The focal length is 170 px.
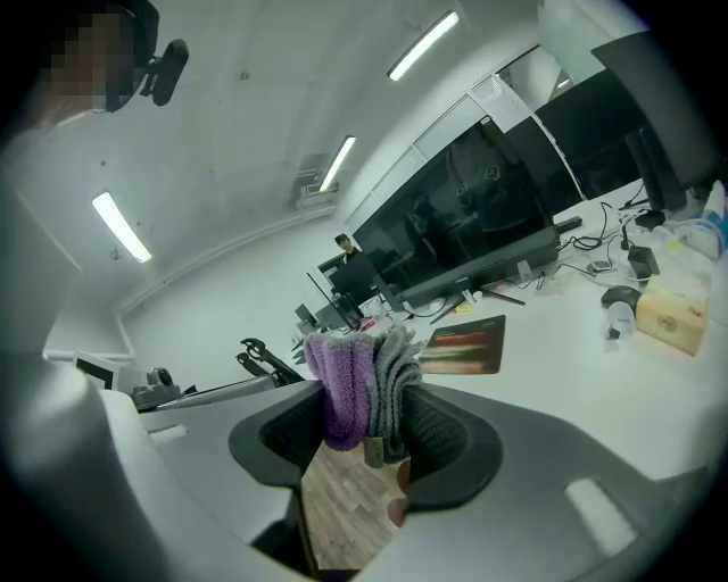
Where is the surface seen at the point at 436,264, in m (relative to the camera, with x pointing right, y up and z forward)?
(0.248, 0.103, 0.560)

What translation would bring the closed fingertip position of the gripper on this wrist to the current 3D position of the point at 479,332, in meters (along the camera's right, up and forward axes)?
(0.323, -0.051, 0.307)

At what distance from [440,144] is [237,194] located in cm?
349.9

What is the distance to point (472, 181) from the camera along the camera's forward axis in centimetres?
35.9

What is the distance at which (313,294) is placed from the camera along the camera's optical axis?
3.494 meters

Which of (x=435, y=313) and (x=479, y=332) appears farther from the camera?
(x=435, y=313)

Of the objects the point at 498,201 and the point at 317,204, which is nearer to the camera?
the point at 498,201

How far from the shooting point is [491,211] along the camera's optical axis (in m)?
0.370

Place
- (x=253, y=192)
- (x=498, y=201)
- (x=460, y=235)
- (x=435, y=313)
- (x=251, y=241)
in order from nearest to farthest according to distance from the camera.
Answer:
(x=498, y=201), (x=460, y=235), (x=435, y=313), (x=253, y=192), (x=251, y=241)

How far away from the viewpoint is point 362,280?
144.2 centimetres

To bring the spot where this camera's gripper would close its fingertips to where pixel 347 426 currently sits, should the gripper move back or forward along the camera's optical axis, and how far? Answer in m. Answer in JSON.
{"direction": "back", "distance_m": 0.018}

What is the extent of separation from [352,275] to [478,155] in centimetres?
122.3

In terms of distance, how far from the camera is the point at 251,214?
3038mm

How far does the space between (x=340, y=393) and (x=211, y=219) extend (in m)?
3.835

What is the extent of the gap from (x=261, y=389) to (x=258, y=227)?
13.150 ft

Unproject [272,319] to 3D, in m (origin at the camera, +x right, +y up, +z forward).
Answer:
(-1.711, -0.482, 2.991)

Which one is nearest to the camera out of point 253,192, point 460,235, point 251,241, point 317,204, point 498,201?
point 498,201

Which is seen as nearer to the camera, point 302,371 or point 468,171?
point 468,171

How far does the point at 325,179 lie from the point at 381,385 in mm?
3472

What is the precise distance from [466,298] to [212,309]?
12.206 feet

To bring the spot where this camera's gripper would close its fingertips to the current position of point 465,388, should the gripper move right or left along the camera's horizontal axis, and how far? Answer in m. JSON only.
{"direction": "right", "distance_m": 0.219}

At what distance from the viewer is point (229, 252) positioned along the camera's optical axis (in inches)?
115.90

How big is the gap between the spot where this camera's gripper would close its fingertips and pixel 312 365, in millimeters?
28

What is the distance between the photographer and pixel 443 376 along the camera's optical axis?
0.374 metres

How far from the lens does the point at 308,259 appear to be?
12.085 ft

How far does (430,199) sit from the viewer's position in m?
0.454

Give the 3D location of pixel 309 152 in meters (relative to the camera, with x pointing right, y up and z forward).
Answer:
(-1.016, 2.676, 2.639)
